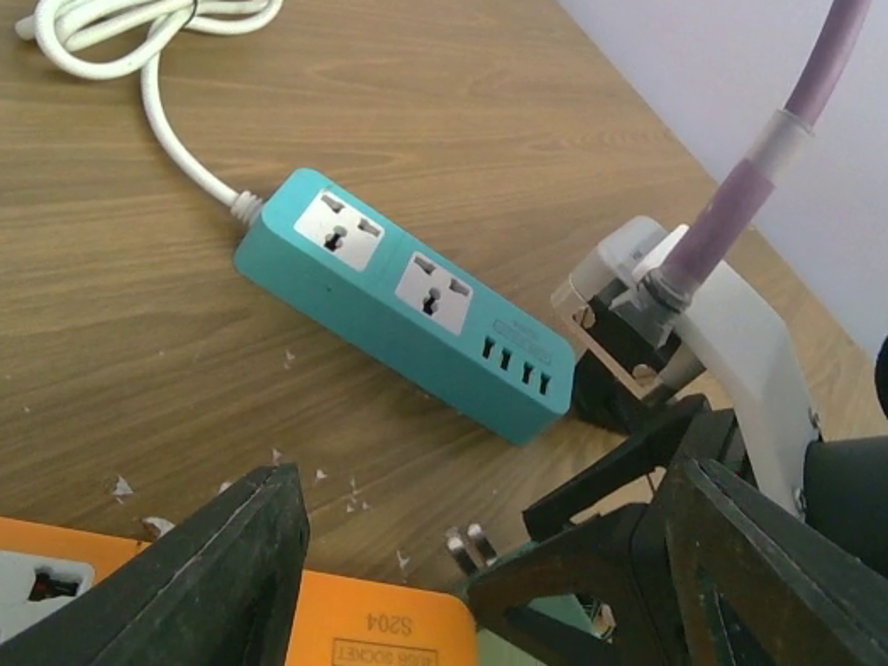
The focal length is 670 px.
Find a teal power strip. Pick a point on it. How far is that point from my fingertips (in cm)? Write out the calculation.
Where the fingertips would meet: at (485, 504), depth ≈ 9.5 cm
Teal power strip: at (319, 249), depth ≈ 27.1 cm
Ahead = object depth - fingertip depth = 27.1 - 9.5 = 17.6 cm
Right of the fingertips ≈ -6.6 cm
Down from the fingertips ≈ -4.1 cm
Straight-line distance = √(ahead² + right² + down²) = √(17.6² + (-6.6)² + (-4.1)²) = 19.2 cm
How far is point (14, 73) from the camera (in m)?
0.275
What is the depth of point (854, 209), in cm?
67.7
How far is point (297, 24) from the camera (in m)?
0.427
